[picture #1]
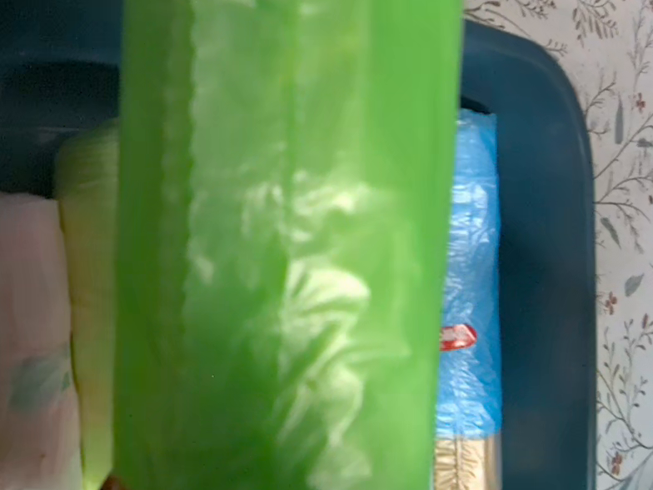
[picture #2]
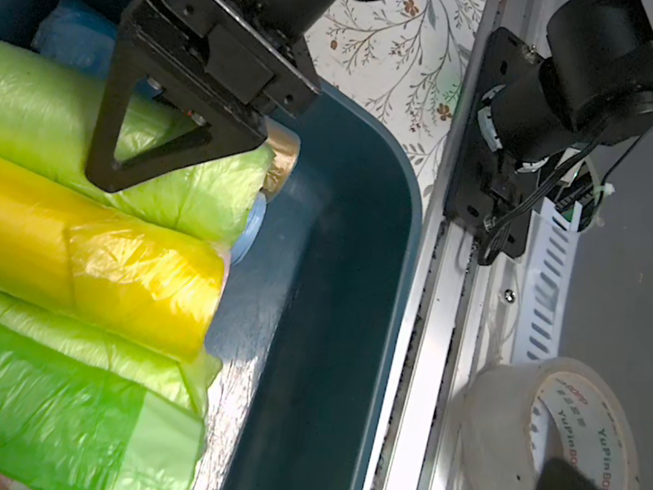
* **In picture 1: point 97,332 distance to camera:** 13cm.
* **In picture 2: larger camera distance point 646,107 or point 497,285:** Point 497,285.
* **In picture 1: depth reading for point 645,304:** 46cm.
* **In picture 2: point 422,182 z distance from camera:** 43cm.
